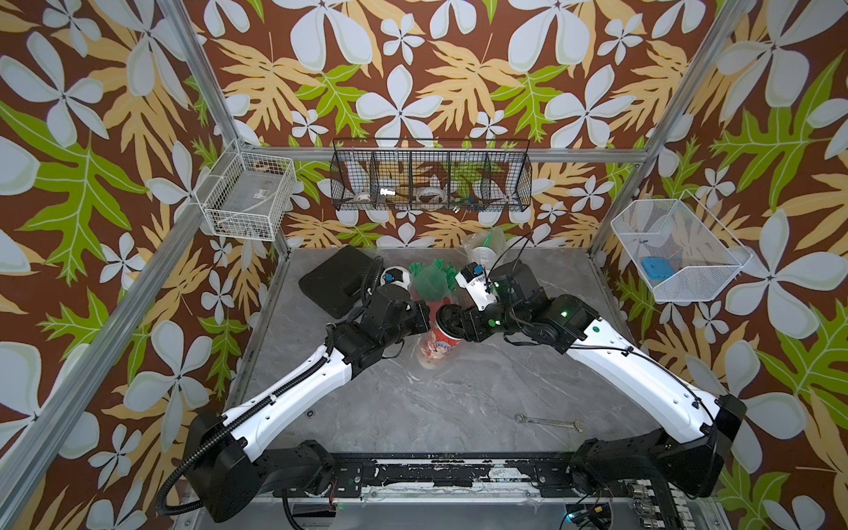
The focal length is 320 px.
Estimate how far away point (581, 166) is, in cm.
99.8
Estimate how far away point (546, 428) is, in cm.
83.6
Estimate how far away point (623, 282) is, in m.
1.097
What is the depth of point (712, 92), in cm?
76.2
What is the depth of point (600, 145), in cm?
94.8
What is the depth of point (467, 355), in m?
0.961
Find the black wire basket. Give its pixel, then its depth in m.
(475, 174), 0.983 m
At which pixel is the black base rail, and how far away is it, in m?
(361, 475), 0.759 m
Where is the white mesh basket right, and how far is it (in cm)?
(705, 256), 77.0 cm
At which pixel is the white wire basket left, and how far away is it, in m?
(245, 194), 0.868 m
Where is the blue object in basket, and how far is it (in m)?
(660, 268), 0.820 m
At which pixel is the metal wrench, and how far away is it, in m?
(519, 418), 0.849 m
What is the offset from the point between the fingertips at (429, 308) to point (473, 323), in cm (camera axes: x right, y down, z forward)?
7.9, 1.6, -16.0
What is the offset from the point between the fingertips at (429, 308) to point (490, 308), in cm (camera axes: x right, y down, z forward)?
11.3, -1.3, -15.6
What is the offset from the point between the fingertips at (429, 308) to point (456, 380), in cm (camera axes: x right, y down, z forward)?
7.9, 21.5, 14.2
